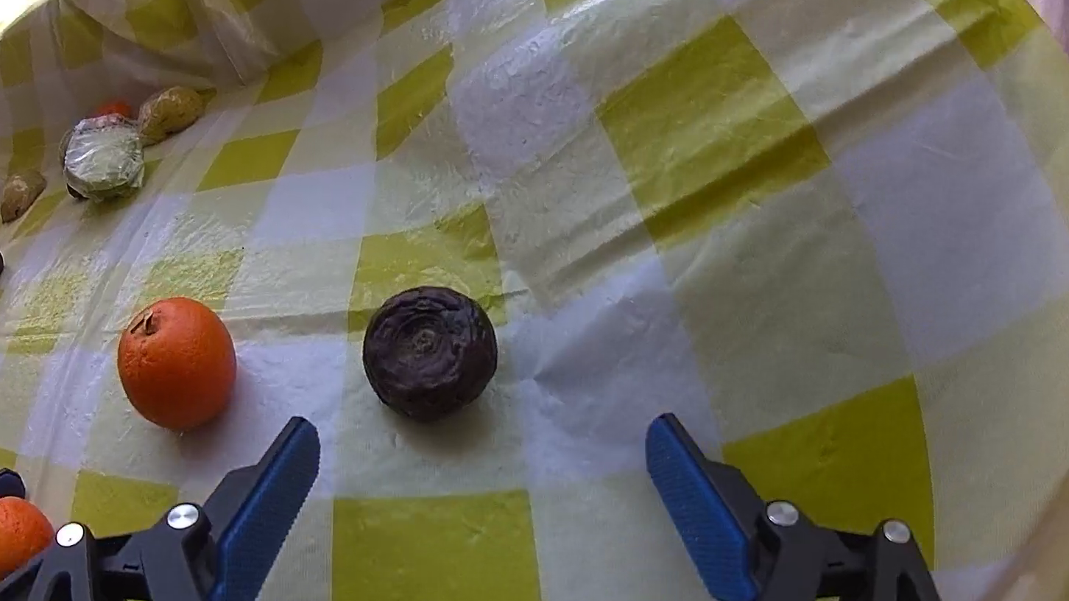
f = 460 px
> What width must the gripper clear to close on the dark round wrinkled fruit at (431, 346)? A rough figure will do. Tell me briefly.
Somewhere near 4 centimetres.
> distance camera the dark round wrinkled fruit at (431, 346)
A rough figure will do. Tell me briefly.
About 13 centimetres.
